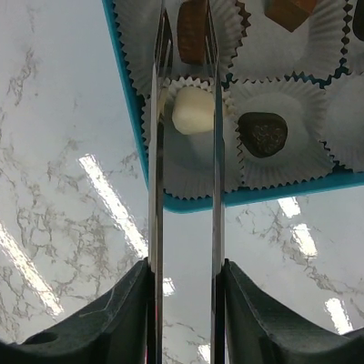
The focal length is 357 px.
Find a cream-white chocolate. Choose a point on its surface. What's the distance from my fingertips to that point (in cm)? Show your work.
Where the fingertips would meet: at (185, 269), depth ≈ 14.9 cm
Cream-white chocolate: at (193, 110), depth ≈ 21.8 cm
Forward = object depth - fingertip depth = 21.8 - 14.9 = 6.9 cm
Right of the fingertips ≈ 0.4 cm
Down from the fingertips ≈ -8.7 cm
Total distance = √(forward² + right² + down²) = √(6.9² + 0.4² + (-8.7)²) = 11.1 cm
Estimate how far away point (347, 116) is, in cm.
23.4
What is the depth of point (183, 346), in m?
0.319
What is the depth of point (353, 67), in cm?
20.9
